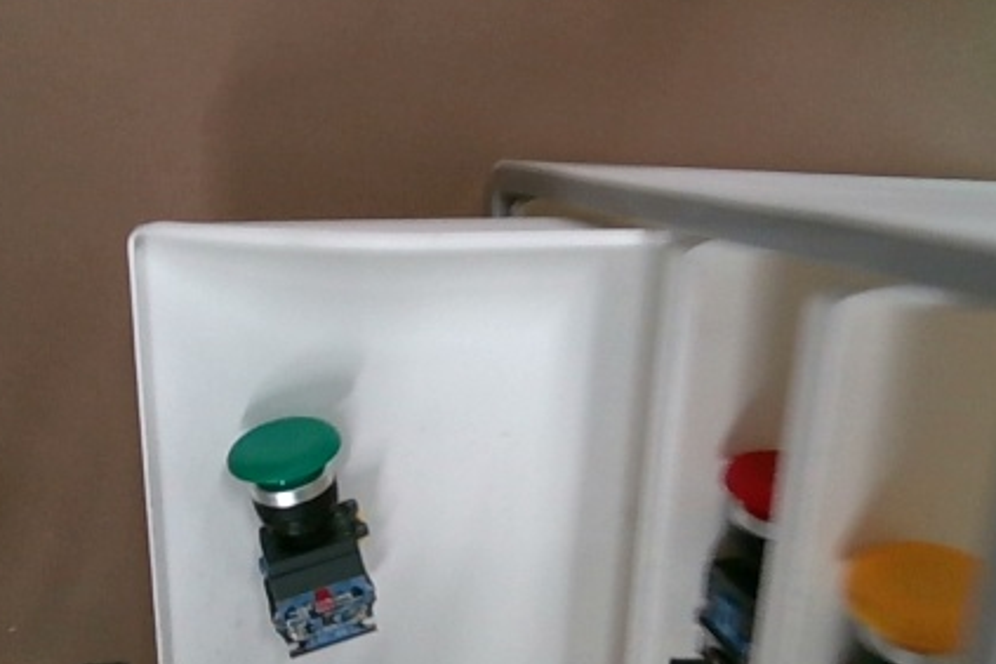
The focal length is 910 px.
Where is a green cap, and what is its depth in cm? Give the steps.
Pixel: (283, 453)
Endpoints: (235, 473), (338, 434)
Span in the image = √((338 − 235)² + (473 − 434)²) = 110 px
Real span ≈ 3.7 cm
Depth = focal length × real span ÷ span in the image = 910 × 3.7 ÷ 110 = 30.6 cm
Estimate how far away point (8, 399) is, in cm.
37.8
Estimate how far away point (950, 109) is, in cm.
48.6
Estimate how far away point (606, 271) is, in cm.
33.5
